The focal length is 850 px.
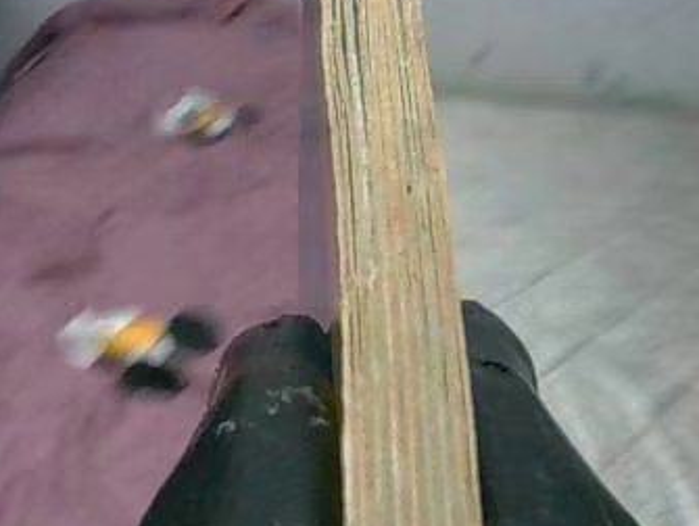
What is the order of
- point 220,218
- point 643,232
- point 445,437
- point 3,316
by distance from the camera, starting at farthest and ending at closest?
point 643,232 → point 220,218 → point 3,316 → point 445,437

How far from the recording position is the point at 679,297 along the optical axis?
903 millimetres

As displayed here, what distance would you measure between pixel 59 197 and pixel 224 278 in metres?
0.225

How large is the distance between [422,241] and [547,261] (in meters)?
0.894

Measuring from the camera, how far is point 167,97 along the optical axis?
1.097m

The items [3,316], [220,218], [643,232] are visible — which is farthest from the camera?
[643,232]

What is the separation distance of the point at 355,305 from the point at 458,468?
0.015 meters

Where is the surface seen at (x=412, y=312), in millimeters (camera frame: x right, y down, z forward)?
(5, 4, 68)

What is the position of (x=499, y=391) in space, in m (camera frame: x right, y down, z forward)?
(0.013, 0.011, 0.074)

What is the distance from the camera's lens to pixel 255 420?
0.070 metres

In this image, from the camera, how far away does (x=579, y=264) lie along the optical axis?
94.4cm

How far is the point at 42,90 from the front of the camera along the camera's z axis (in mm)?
1059

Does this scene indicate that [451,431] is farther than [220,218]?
No

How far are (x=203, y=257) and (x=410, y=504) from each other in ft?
2.551

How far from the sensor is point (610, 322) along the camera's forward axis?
0.849m

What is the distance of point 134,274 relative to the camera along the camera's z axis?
787mm

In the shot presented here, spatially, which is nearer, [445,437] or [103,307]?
[445,437]

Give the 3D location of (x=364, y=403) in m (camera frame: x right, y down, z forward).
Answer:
(0.001, 0.011, 0.064)

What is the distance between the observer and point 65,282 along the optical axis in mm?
767

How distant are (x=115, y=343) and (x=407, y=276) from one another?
66.0cm

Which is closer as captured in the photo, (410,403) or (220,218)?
(410,403)

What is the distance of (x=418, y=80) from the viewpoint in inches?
3.32

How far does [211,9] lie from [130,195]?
0.457 metres
